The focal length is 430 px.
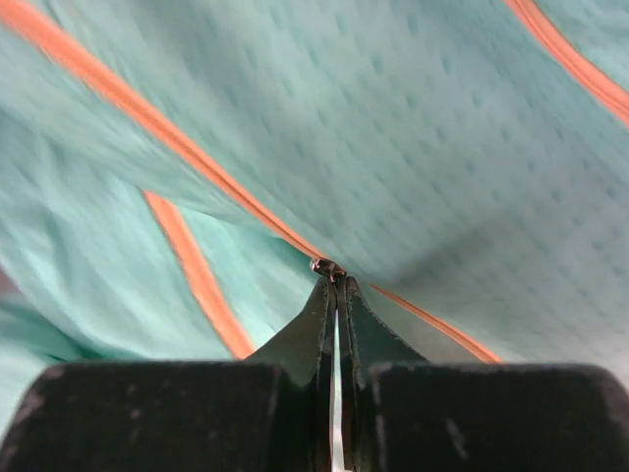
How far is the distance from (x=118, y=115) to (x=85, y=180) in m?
0.040

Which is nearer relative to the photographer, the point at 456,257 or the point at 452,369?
the point at 452,369

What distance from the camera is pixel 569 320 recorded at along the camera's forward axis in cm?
17.7

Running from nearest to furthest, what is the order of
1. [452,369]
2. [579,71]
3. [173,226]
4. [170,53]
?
[452,369] → [579,71] → [170,53] → [173,226]

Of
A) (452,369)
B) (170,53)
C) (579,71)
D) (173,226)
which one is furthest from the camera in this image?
(173,226)

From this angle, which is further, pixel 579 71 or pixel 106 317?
pixel 106 317

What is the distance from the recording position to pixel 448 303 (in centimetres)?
18.6

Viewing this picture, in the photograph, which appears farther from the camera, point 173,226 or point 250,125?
point 173,226

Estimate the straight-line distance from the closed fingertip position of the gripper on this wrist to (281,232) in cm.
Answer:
5.5

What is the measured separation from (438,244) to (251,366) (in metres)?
0.156

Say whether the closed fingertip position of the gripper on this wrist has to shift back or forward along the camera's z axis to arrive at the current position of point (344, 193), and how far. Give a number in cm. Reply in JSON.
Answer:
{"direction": "forward", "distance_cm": 3.4}

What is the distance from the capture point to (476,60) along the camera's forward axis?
0.537 feet

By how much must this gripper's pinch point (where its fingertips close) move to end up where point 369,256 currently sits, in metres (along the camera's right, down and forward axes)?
(0.016, -0.008, 0.037)

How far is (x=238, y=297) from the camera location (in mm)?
205

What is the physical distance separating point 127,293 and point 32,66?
0.351 feet

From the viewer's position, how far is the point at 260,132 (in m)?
0.185

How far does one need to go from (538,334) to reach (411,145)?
0.101 m

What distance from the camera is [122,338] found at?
0.700ft

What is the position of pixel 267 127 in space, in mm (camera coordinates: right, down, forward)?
(-20, -47, 184)

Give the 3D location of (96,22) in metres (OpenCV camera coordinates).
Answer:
(-0.090, -0.088, 0.181)

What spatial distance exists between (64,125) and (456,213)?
17.7 centimetres

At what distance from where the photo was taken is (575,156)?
162mm

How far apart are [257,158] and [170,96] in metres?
0.045

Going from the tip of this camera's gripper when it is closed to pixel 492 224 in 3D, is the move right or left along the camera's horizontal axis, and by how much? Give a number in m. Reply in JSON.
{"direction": "right", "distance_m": 0.067}

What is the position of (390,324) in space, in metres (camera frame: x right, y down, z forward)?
(0.034, 0.039, 0.186)

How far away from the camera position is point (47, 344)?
0.217 m

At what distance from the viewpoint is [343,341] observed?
8.9 cm
